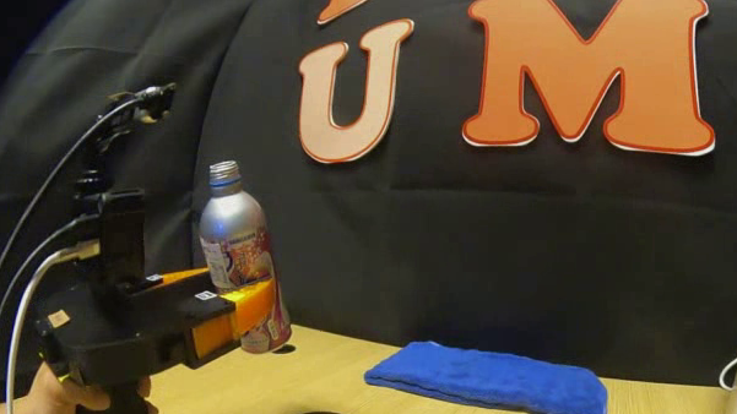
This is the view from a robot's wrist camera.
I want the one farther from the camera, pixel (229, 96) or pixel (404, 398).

pixel (229, 96)

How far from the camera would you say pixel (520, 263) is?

approximately 56.3 cm

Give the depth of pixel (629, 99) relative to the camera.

approximately 44.7 cm

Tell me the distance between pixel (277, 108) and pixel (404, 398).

approximately 80.1 cm

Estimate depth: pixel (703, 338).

approximately 36.8 cm

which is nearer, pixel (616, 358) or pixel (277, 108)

pixel (616, 358)

